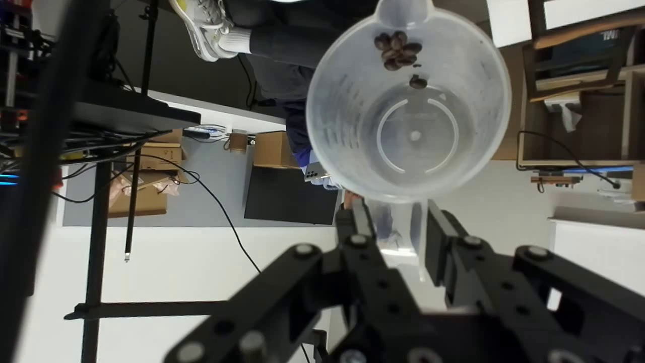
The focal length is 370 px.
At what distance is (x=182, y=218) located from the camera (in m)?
2.093

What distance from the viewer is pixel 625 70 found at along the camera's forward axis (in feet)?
3.968

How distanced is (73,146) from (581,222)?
188.9cm

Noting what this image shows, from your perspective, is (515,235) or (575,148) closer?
(575,148)

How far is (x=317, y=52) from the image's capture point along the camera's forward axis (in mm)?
933

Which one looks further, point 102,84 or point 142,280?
point 142,280

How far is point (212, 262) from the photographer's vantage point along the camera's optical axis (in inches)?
88.71

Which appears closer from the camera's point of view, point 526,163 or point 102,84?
point 102,84

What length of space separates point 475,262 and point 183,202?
213.9 cm

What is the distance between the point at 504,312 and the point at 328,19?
40.18 inches

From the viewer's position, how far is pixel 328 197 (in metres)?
2.618

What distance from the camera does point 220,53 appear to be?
97.3cm

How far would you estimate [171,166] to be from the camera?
1848 mm

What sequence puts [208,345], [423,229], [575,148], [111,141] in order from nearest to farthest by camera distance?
1. [208,345]
2. [423,229]
3. [111,141]
4. [575,148]

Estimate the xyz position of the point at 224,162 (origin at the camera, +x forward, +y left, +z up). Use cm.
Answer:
(218.4, 57.3, 11.1)

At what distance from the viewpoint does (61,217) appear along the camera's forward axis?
1.723 meters

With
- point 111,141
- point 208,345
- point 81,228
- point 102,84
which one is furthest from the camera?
point 81,228

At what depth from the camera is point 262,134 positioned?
6.179 feet

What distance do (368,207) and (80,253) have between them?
2.055 m

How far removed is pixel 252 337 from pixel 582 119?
1.701 meters

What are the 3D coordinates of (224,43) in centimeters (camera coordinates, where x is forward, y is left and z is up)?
(94.6, 24.8, 35.4)

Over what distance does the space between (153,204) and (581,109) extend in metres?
1.976

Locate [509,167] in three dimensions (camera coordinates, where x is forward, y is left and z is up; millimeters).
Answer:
(1857, -941, 69)
